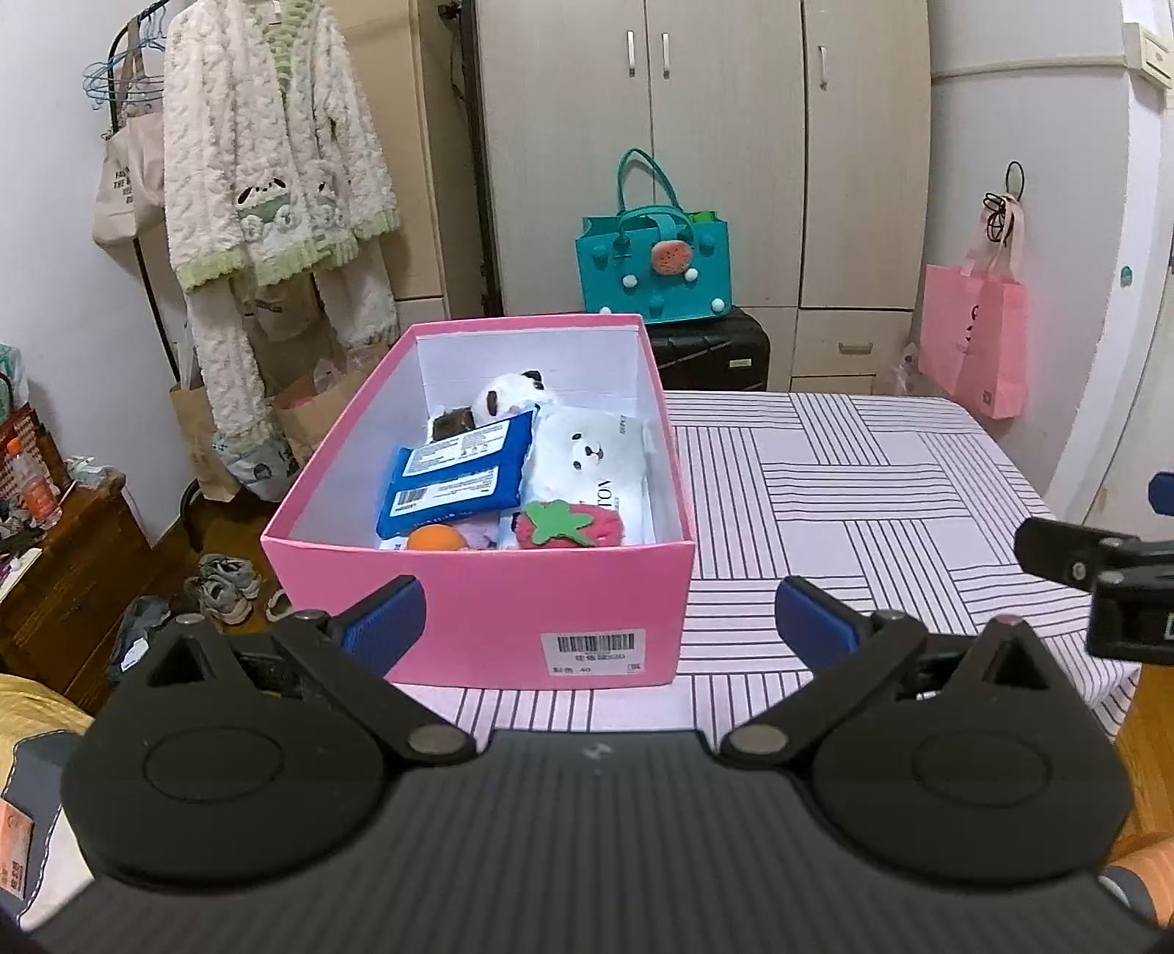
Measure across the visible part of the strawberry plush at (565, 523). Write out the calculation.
True size: about 6.3 cm
Edge pixels: (513, 525), (622, 522)
Apparent size = sqrt((622 - 513)^2 + (525 - 522)^2) = 109 px
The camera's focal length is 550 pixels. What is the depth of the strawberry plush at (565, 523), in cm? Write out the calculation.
Depth = focal length * true size / apparent size = 550 * 6.3 / 109 = 31.8 cm
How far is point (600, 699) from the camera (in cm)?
27.6
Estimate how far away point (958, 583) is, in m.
0.322
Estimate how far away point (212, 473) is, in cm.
125.2
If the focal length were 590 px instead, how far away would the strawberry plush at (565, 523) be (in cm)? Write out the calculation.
Depth = focal length * true size / apparent size = 590 * 6.3 / 109 = 34.1 cm
